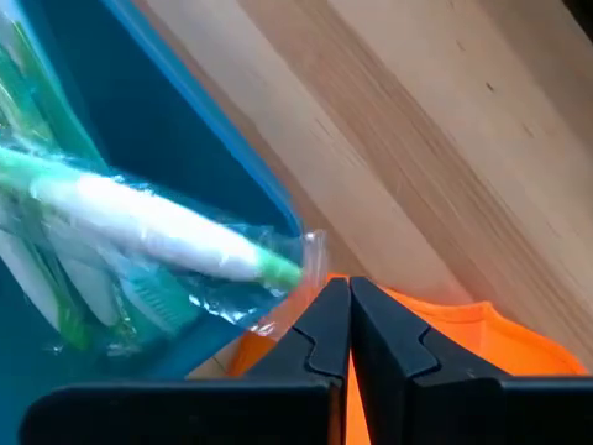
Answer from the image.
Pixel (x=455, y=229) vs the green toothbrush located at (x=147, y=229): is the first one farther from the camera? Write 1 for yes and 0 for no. 1
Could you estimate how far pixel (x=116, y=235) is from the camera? 3.9 inches
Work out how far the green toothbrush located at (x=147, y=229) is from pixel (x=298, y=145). 3.3 inches
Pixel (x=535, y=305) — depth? 6.5 inches
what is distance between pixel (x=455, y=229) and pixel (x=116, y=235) 5.0 inches
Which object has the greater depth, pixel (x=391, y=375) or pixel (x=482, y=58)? pixel (x=482, y=58)
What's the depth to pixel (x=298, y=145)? 6.5 inches
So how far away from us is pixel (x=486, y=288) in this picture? 6.5 inches
